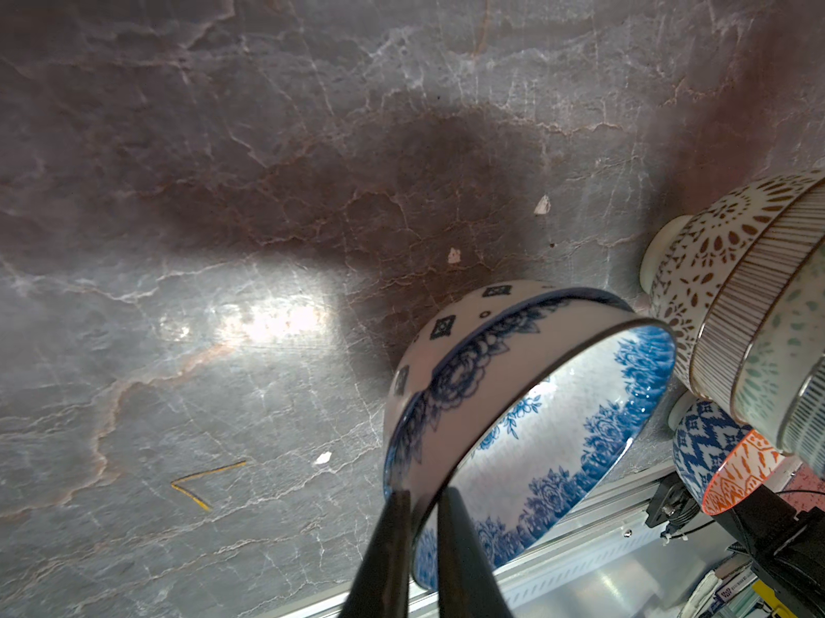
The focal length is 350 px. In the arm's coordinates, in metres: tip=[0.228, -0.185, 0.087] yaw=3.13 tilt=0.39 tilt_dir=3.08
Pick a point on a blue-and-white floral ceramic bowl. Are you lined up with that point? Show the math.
Blue-and-white floral ceramic bowl: pixel (533, 373)
Spot straight below the gripper: (405, 458)
Error right in the picture ≈ 0.029 m
Error up in the picture ≈ 0.035 m
Picture right, in the arm's axes = (cos(yaw), sin(yaw)) = (cos(3.13), sin(3.13)) = (-1.000, 0.012)
Picture up, in the arm's axes = (-sin(yaw), cos(yaw)) = (-0.012, -1.000)
Move = error right × picture right + error up × picture up = 0.029 × (-1.000, 0.012) + 0.035 × (-0.012, -1.000) = (-0.029, -0.035) m
Goal = tip + move = (0.228, -0.185) + (-0.029, -0.035) = (0.199, -0.220) m
Length of the move = √((-0.029)² + (-0.035)²) = 0.045 m
Lined up (within 0.02 m)? 0.045 ≥ 0.02, so no
